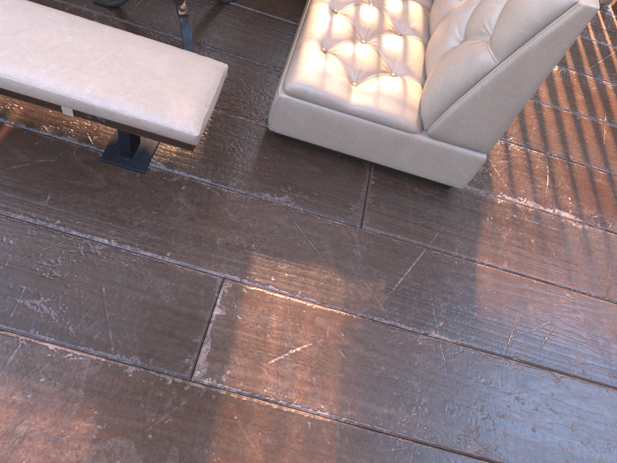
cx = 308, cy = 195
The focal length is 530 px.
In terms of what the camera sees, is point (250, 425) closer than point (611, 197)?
Yes

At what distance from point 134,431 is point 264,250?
2.09 ft

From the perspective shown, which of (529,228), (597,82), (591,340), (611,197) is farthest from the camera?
(597,82)

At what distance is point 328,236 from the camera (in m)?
1.81

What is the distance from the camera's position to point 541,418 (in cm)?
162

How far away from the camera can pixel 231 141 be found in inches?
76.6

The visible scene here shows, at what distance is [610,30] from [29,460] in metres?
3.30

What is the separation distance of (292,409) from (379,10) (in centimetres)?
148

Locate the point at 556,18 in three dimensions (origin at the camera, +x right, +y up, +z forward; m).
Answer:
(0.65, 0.46, 1.40)

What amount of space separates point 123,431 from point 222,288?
465mm

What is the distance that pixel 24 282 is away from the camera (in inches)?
59.1

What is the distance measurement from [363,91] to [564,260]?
3.22ft

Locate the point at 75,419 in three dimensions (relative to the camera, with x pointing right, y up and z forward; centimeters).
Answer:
(-59, -56, 134)

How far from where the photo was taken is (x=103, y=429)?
4.40ft

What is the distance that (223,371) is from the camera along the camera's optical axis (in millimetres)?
1487

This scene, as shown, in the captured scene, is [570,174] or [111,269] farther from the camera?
[570,174]

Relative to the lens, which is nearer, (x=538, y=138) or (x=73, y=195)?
(x=73, y=195)

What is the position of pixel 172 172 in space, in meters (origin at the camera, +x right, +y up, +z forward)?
(-0.47, 0.08, 1.82)

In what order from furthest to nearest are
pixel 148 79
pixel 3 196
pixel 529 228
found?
pixel 529 228 → pixel 3 196 → pixel 148 79

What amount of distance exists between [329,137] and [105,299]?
909 millimetres

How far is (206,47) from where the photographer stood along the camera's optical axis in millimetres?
2195

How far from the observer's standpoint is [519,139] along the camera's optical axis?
2.30 m

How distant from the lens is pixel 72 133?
181 centimetres
